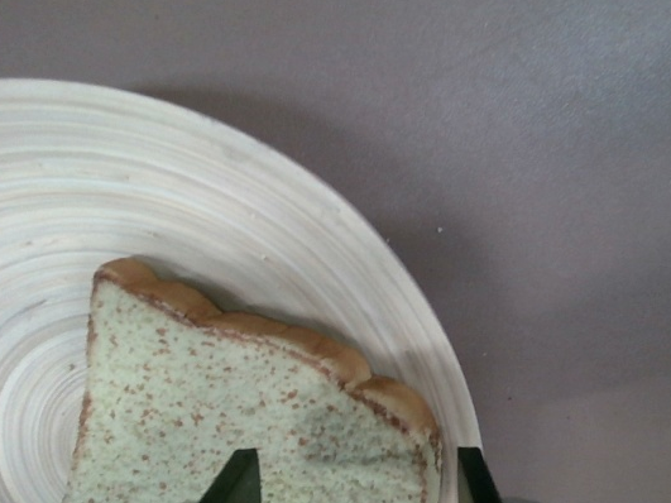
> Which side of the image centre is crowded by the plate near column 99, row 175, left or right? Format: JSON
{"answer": "left"}
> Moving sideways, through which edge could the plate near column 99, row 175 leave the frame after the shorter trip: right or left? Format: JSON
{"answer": "left"}
